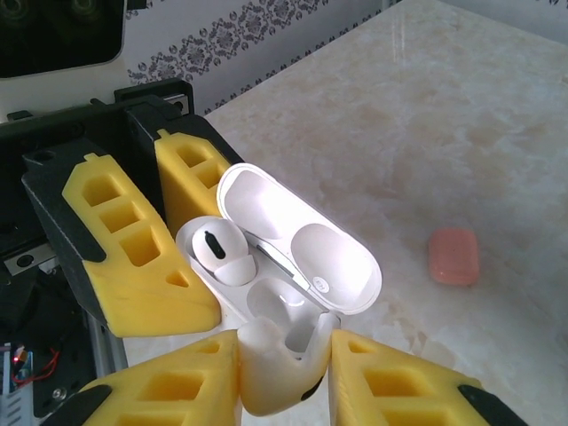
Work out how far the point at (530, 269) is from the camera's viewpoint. Approximately 33.1 cm
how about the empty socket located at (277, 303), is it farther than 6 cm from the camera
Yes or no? Yes
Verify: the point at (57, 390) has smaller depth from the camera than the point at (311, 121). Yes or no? Yes
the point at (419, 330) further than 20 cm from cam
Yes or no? Yes
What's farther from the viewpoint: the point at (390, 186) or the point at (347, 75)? The point at (347, 75)
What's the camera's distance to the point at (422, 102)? Approximately 49.5 cm
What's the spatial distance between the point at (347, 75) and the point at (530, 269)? Approximately 39.8 cm
